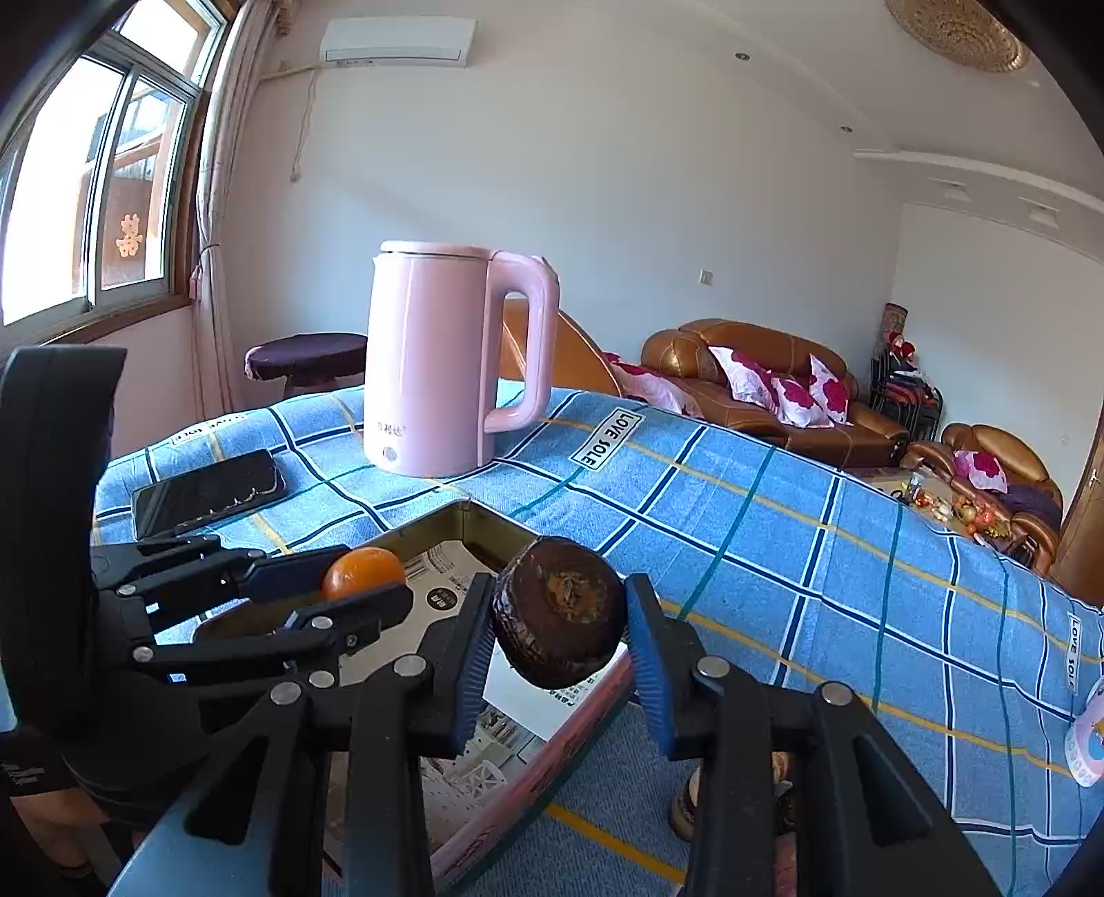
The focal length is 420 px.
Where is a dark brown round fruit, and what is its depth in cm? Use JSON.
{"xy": [559, 611], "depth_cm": 9.9}
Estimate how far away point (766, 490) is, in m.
0.36
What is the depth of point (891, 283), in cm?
297.1
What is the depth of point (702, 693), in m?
0.07
